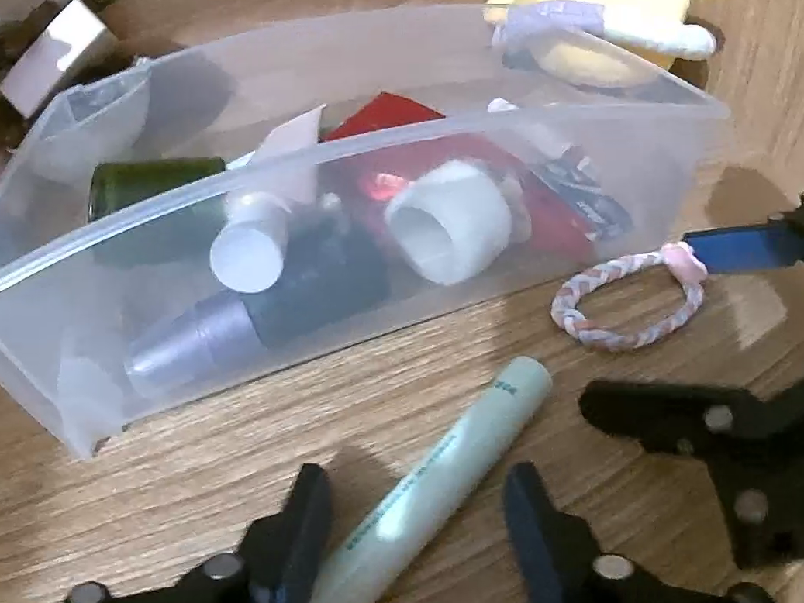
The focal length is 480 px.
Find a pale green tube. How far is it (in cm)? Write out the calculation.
Location: (408, 518)
Edge pixels: (390, 492), (435, 534)
Size in pixels = √((435 − 390)² + (534 − 492)²) = 62 px
Actual size ≈ 1.5 cm
Distance from the camera = focal length × actual size / size in pixels = 480 × 1.5 / 62 = 11.6 cm
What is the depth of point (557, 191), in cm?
13.9
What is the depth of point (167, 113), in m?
0.194
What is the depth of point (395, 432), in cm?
14.0
